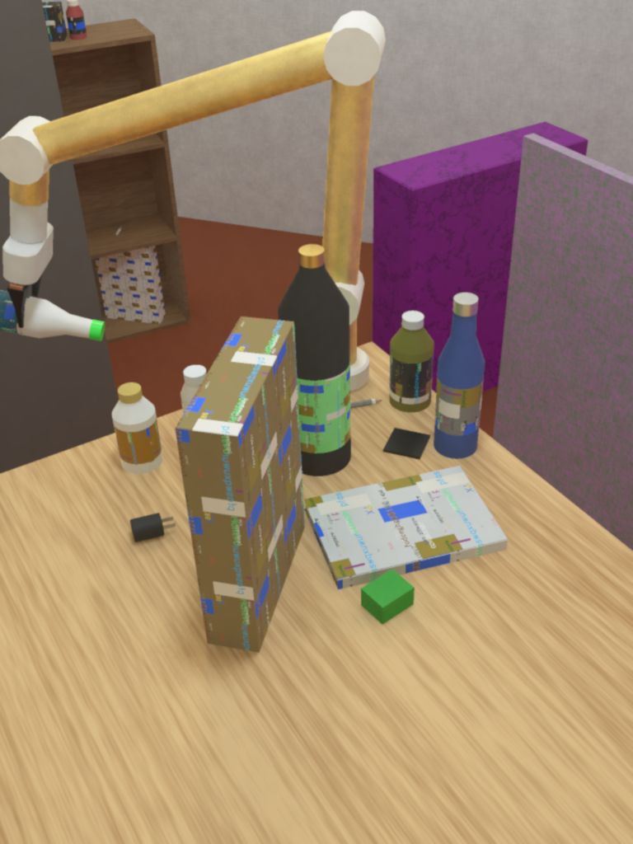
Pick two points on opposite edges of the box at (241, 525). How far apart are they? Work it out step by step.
Physical size ≈ 34.6 cm
Opposite edges: (232, 331), (248, 650)
Apparent size = √((248 - 232)² + (650 - 331)²) = 319 px
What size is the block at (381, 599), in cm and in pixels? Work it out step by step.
Physical size ≈ 5.6 cm
Opposite edges: (367, 609), (408, 582)
Apparent size = √((408 - 367)² + (609 - 582)²) = 49 px
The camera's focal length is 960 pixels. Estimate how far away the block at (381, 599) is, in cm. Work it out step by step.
Depth = focal length × physical size / apparent size = 960 × 5.6 / 49 = 109.7 cm
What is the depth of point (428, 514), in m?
1.188
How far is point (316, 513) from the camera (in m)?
1.197
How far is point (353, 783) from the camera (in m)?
0.916
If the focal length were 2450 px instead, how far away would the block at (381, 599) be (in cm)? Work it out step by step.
Depth = focal length × physical size / apparent size = 2450 × 5.6 / 49 = 280.0 cm
